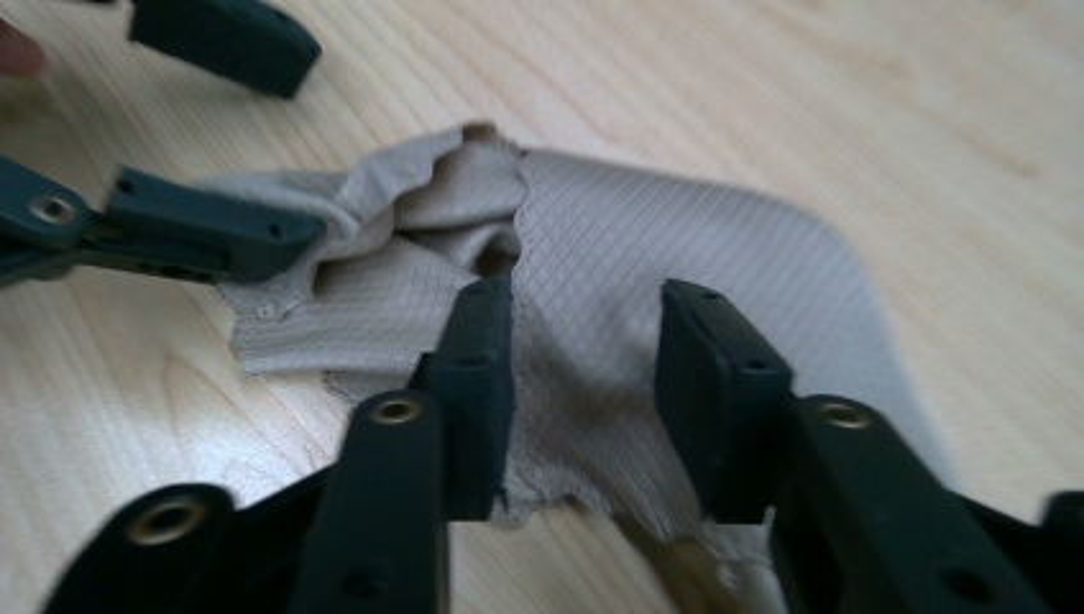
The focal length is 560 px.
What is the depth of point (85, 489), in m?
0.121
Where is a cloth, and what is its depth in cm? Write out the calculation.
Position in the image: (453, 208)
Endpoints: (509, 500), (636, 171)
Size in the image = √((636 − 509)² + (500 − 171)²) = 353 px
Physical size ≈ 7.5 cm
Depth = focal length × physical size ÷ size in the image = 560 × 7.5 ÷ 353 = 11.9 cm
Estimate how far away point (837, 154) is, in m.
0.166
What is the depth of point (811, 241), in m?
0.104
